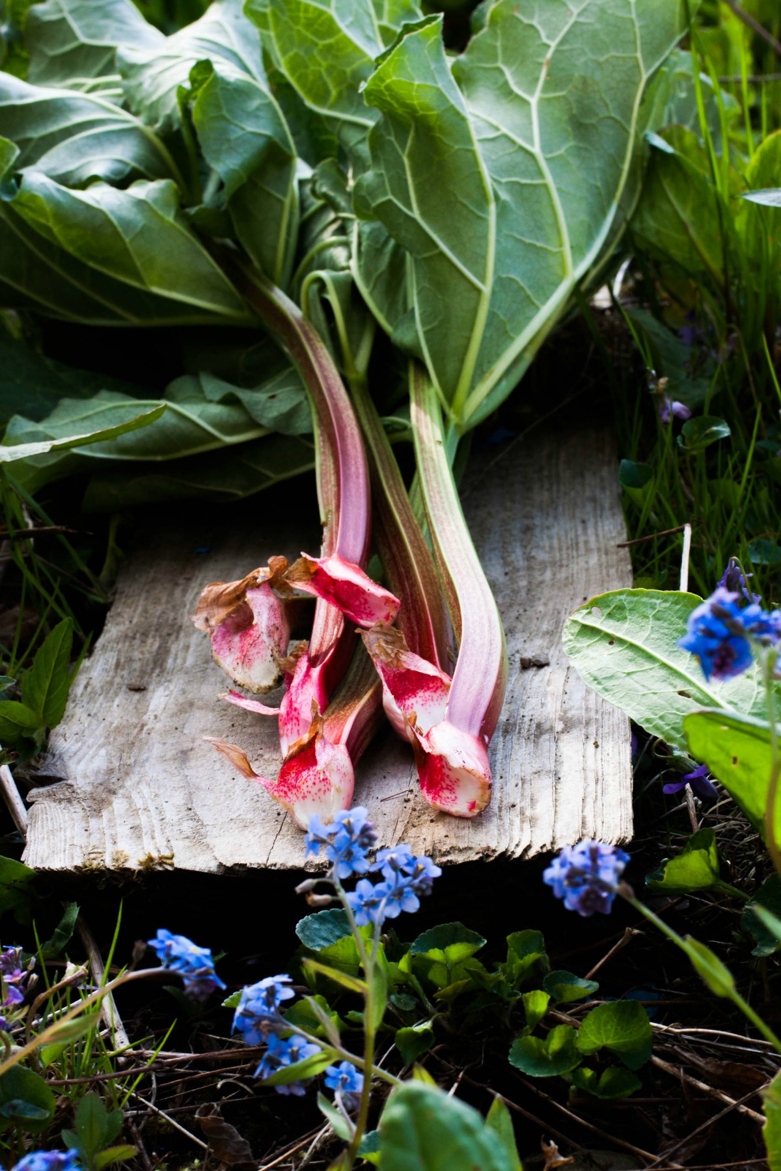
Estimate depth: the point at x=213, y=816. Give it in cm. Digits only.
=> 56.1
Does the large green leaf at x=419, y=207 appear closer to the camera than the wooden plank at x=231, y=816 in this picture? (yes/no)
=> no
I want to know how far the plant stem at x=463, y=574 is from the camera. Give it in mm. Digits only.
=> 609
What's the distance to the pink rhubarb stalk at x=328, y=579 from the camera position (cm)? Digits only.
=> 59.7
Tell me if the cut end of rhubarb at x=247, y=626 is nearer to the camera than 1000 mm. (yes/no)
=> yes
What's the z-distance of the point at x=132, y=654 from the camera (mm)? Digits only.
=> 661
